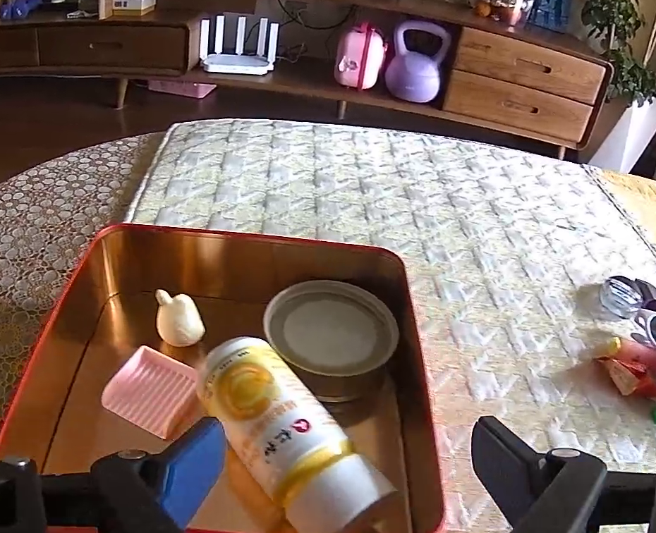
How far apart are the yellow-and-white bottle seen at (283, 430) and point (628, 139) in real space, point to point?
1.810 metres

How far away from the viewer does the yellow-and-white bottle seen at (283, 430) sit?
0.215 metres

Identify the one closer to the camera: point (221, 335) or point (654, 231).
point (221, 335)

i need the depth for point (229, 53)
1.726 metres

